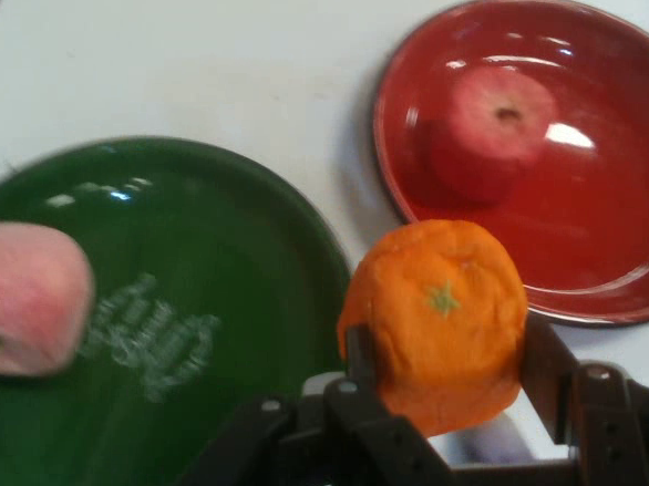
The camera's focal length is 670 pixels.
Query: What's the distance to the peach located at 23,299 from the camera position?
Result: Roughly 29.7 centimeters from the viewpoint.
Query: Range to the green plate located at 234,255?
Result: The depth is 37.5 centimeters.
Query: Looking at this photo, what's the depth of the orange located at 440,316?
Result: It's about 17.4 centimeters away.
Query: Of the two, the spot at pixel 176,48 and the spot at pixel 182,183, which is closest to the camera?
Result: Looks like the spot at pixel 182,183.
Query: What distance separates the spot at pixel 315,138 from the camera?
Result: Estimated at 42.4 centimeters.
Query: Estimate the camera's range to the spot at pixel 371,280.
Result: Somewhere near 18.3 centimeters.
Query: How far does the spot at pixel 346,461 lie from the point of view of this shot?
Result: Depth: 12.2 centimeters.
Query: depth of the spot at pixel 65,138 relative to the spot at pixel 494,461, how much more
Result: The spot at pixel 65,138 is farther by 7.2 centimeters.
